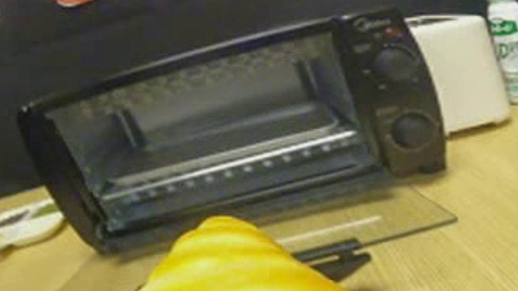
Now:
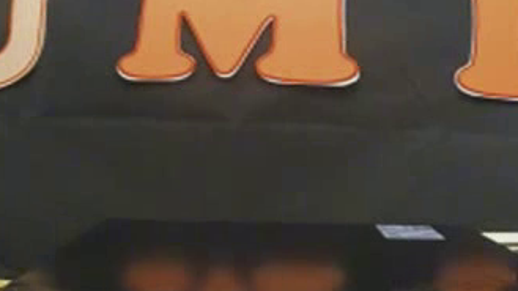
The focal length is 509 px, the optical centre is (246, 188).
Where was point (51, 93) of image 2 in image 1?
[16, 36]
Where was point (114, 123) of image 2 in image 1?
[75, 39]
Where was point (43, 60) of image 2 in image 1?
out of view
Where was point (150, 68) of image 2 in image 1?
out of view
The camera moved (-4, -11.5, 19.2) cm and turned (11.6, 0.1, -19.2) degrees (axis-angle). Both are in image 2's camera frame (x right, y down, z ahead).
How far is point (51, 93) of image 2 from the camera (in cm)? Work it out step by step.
In image 1: (16, 36)
Lens distortion: too large to triangulate
Depth ≈ 76.4 cm
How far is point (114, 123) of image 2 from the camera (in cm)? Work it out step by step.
In image 1: (75, 39)
Lens distortion: too large to triangulate
Depth ≈ 76.2 cm
